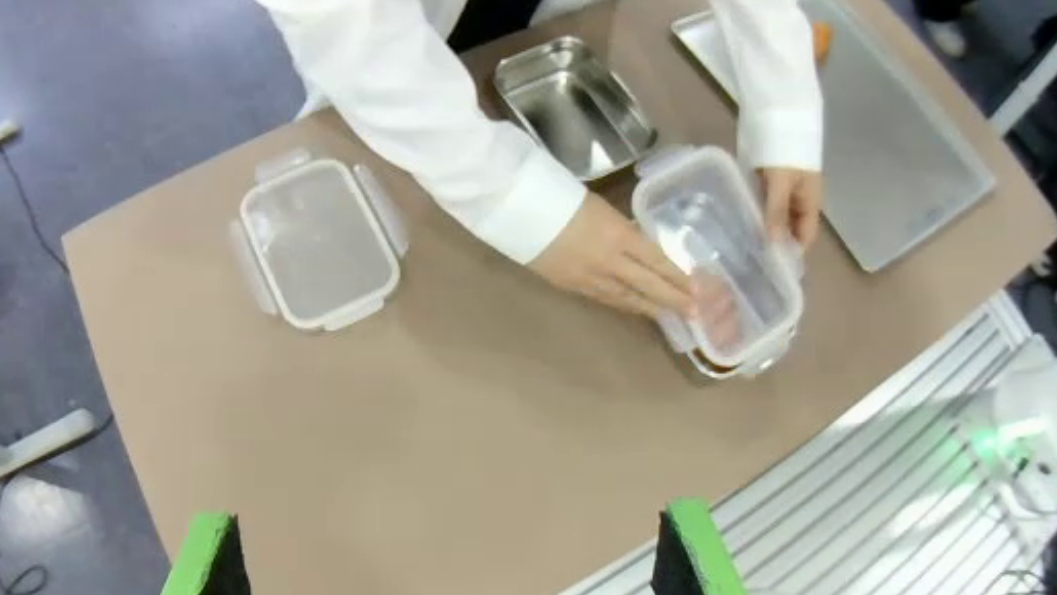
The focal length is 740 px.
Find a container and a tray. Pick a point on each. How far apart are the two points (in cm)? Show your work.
Container: at (317, 230), depth ≈ 78.6 cm
Tray: at (559, 91), depth ≈ 86.0 cm
Gap in the image plane ≈ 32.7 cm
Depth gap = 86.0 - 78.6 = 7.4 cm
Distance = sqrt(gap in the image plane^2 + depth gap^2) = sqrt(32.7^2 + 7.4^2) = 33.5 cm
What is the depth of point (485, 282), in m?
0.768
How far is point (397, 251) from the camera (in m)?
0.775
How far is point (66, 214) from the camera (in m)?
1.833
